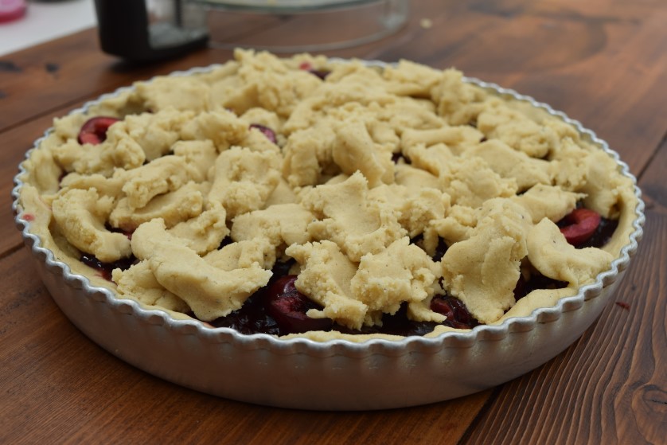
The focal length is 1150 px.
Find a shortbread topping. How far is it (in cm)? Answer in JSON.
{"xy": [326, 193], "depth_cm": 51.0}
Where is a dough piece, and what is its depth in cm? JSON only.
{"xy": [194, 273], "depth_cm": 45.7}
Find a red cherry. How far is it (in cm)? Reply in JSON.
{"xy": [293, 307], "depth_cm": 46.5}
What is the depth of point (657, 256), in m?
0.569
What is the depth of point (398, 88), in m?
0.634
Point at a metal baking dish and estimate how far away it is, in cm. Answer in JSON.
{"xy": [332, 358], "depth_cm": 43.6}
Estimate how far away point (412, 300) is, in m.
0.466
